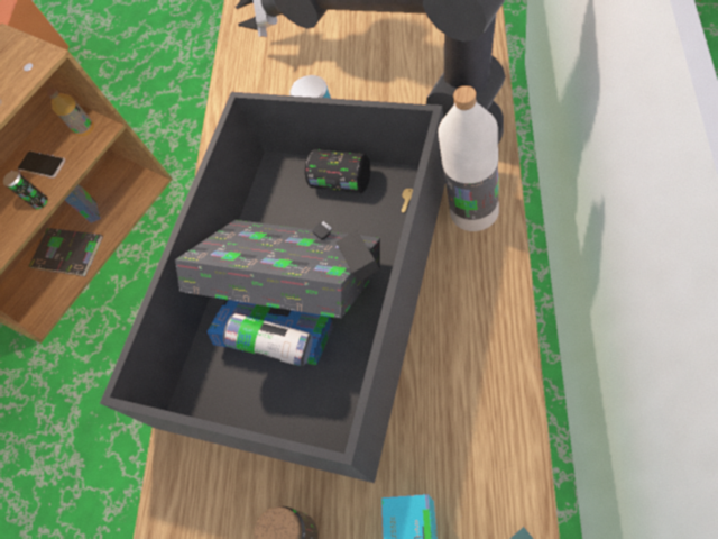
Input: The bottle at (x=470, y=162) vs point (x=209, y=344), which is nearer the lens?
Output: the bottle at (x=470, y=162)
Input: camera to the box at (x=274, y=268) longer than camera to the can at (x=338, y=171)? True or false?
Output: false
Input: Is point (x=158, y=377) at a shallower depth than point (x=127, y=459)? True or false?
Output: true
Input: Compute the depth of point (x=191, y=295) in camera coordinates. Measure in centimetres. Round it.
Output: 112 centimetres
